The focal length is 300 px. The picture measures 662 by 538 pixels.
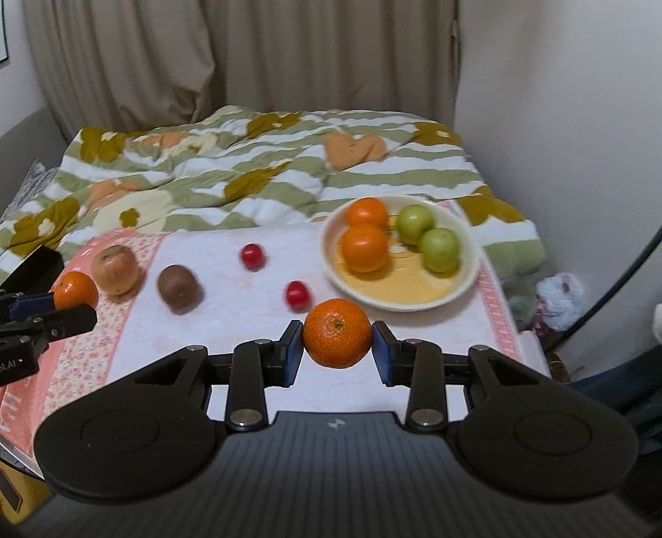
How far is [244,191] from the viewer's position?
32.25 inches

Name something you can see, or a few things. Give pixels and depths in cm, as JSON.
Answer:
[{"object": "cream bowl", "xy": [331, 265], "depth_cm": 36.2}, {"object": "kiwi", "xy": [179, 288], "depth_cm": 32.6}, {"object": "apple", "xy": [115, 269], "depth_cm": 32.4}]

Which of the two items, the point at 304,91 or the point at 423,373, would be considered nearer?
the point at 423,373

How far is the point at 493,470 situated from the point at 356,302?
311mm

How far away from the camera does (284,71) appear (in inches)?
49.51

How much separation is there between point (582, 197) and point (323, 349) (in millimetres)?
808

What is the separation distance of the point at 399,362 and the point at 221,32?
1.485m

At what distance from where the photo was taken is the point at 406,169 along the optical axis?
89.0 centimetres

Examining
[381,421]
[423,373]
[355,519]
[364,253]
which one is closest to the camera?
[355,519]

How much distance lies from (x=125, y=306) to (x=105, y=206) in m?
0.640

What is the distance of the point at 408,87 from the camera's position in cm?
133.3

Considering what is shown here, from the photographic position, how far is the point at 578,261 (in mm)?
630

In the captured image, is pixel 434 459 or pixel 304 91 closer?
pixel 434 459

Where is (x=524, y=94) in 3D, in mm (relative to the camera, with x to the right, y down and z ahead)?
(593, -501, 736)

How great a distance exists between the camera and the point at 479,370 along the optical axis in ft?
0.252

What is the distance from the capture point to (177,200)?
31.35 inches

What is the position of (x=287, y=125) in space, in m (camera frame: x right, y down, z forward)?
(-0.195, -0.525, 1.172)

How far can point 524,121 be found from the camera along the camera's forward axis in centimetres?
77.9
